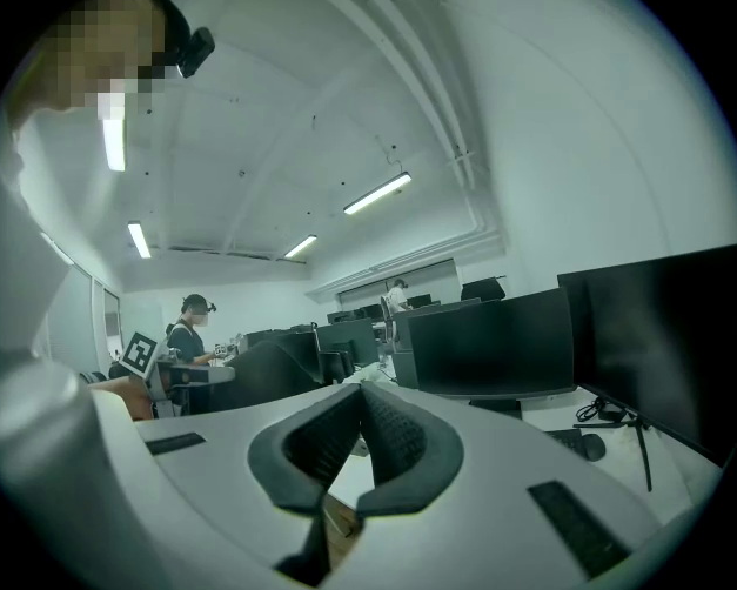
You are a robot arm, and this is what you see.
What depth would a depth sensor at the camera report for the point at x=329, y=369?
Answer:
approx. 1.19 meters
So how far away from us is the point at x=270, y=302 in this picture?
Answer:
approx. 4.55 meters
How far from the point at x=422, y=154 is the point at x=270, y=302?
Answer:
approx. 4.86 meters
